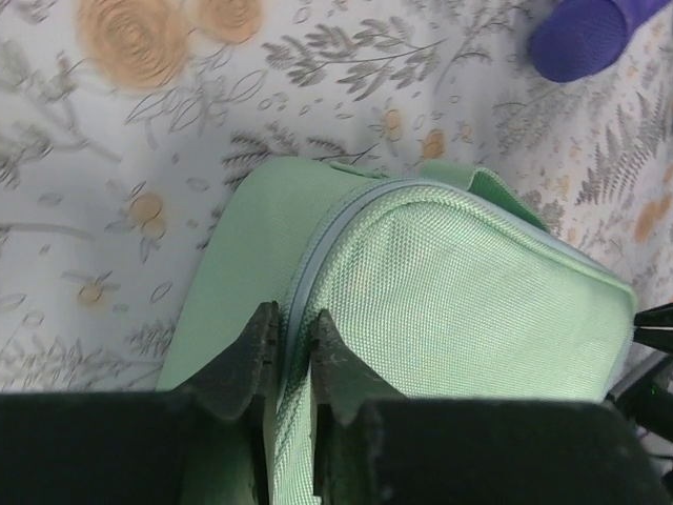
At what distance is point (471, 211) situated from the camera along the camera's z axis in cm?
15.9

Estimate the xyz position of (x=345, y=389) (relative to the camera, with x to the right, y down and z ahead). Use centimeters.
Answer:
(0.1, 2.4, 7.8)

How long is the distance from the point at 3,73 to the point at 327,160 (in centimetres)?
14.0

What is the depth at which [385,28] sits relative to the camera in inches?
9.02

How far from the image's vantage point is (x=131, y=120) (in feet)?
0.555

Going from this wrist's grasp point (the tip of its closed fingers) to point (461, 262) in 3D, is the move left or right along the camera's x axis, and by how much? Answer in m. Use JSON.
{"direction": "right", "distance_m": 0.058}

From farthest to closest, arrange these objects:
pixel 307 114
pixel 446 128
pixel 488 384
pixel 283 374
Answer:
pixel 446 128 > pixel 307 114 > pixel 488 384 > pixel 283 374

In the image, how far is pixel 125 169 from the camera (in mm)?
173

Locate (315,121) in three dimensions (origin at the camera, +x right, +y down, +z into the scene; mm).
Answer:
(-10, -64, 220)

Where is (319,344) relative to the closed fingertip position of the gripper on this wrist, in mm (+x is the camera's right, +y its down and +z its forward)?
(10, 1, -42)

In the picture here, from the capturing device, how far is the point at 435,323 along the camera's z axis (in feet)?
0.532

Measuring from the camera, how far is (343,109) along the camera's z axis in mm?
228

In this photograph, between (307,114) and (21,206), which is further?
(307,114)

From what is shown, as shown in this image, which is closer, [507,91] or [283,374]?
[283,374]

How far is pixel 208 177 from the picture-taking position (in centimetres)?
19.5

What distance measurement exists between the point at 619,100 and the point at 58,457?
0.466 meters

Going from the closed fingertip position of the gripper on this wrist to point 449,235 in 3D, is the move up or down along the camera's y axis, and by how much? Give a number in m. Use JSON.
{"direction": "up", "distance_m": 0.026}

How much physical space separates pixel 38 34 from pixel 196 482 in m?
0.166

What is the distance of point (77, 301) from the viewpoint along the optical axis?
176mm

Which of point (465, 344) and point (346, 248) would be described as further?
point (465, 344)

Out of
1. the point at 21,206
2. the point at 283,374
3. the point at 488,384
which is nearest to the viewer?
the point at 283,374

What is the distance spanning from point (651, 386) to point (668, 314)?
18.91 inches

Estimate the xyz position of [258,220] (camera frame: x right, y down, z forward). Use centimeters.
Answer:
(-3.2, -1.3, 18.0)

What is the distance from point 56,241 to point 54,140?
38 millimetres

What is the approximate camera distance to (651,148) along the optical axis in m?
0.462

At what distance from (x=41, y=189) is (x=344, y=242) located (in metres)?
0.116

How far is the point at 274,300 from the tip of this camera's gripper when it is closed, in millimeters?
9
